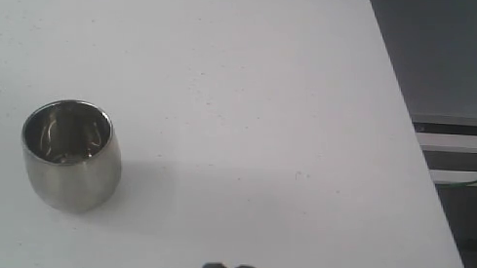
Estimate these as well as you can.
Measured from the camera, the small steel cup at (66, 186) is 37.3 centimeters away.
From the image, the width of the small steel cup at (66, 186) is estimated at 6.9 centimeters.
